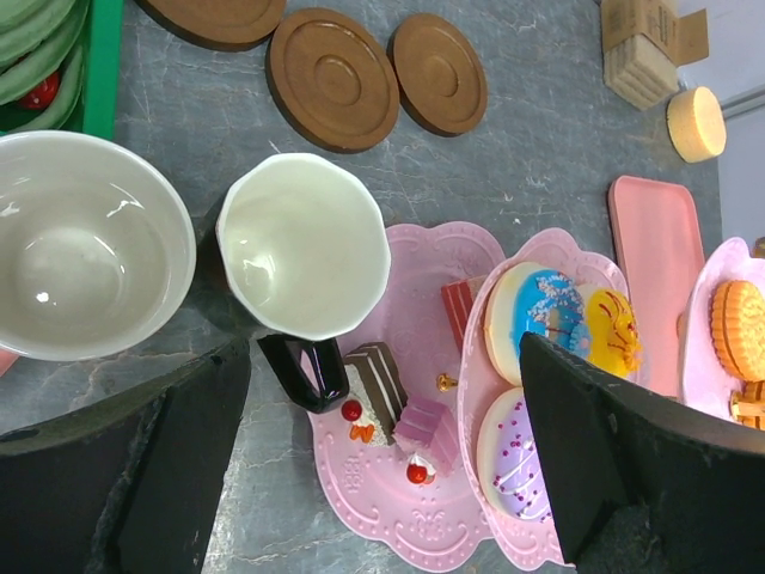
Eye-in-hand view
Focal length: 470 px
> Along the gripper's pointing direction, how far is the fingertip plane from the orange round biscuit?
4.9 centimetres
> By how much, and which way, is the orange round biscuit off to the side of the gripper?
15.9 centimetres right
